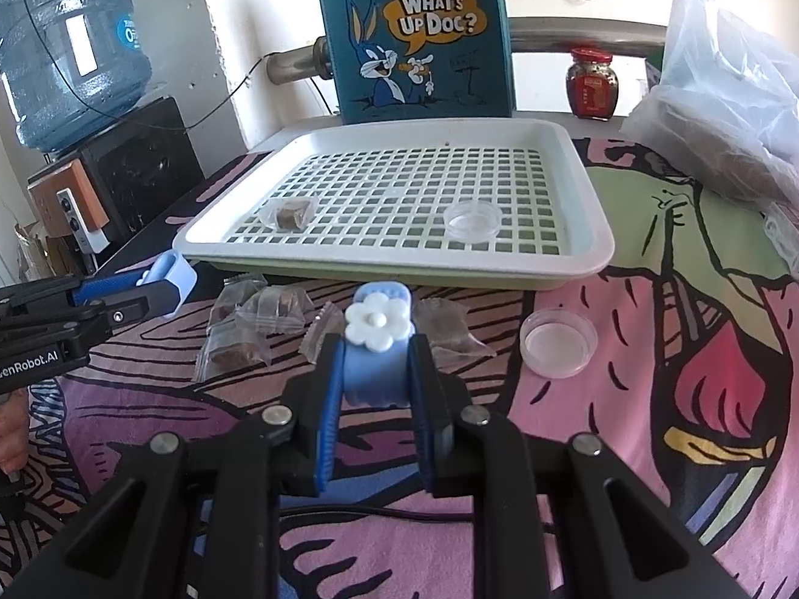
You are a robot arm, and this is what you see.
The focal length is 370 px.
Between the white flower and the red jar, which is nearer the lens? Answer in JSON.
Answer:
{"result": "white flower"}
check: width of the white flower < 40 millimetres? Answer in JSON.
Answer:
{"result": true}
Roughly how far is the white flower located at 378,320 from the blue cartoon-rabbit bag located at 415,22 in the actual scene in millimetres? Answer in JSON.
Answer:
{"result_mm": 469}
